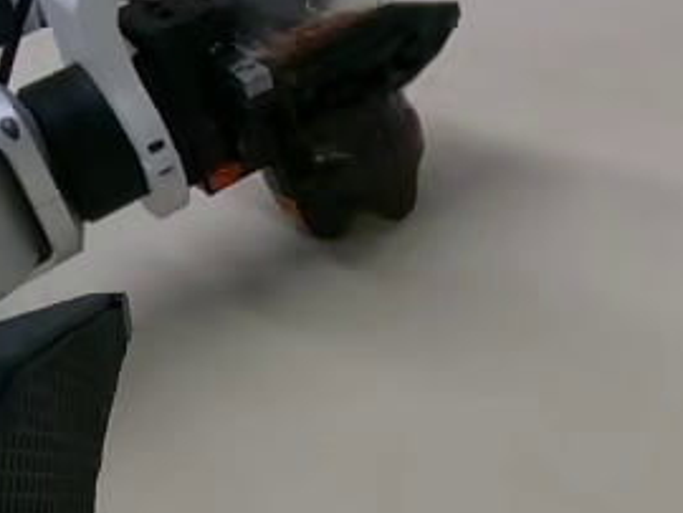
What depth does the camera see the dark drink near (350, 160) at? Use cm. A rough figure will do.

It's roughly 35 centimetres from the lens.

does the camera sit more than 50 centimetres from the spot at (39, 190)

no

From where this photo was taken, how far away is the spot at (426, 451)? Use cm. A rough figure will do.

Estimated at 29 centimetres.

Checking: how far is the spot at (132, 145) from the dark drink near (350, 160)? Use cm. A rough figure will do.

My estimate is 8 centimetres.

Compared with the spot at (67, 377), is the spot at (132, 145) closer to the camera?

no

